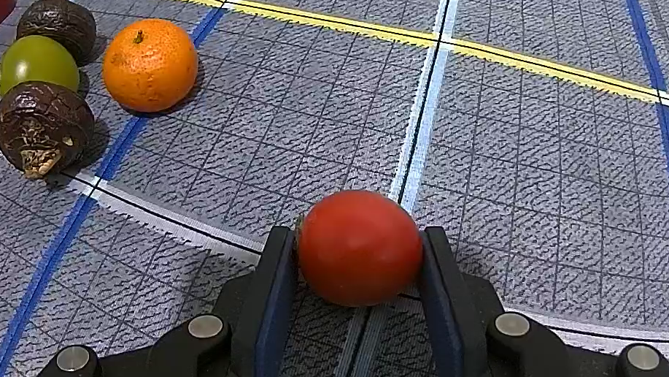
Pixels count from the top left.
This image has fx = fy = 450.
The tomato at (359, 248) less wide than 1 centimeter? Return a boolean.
False

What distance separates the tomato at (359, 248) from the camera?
~10 centimeters

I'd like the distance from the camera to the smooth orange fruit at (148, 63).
~15 centimeters

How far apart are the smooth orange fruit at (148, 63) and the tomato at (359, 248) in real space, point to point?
~10 centimeters

